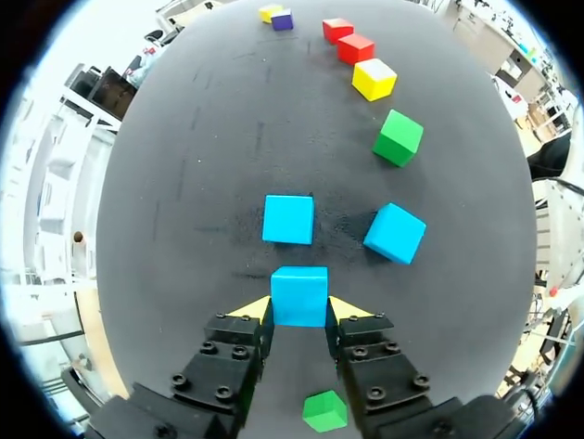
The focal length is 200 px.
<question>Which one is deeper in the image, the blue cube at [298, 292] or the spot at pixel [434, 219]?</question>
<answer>spot at pixel [434, 219]</answer>
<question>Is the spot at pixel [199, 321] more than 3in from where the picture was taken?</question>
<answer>Yes.</answer>
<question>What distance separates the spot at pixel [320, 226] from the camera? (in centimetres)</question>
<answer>15.1</answer>
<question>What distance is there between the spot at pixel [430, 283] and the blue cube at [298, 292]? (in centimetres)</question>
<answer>12.0</answer>
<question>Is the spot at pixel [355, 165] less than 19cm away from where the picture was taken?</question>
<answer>Yes.</answer>
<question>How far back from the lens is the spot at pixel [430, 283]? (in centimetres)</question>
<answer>12.9</answer>
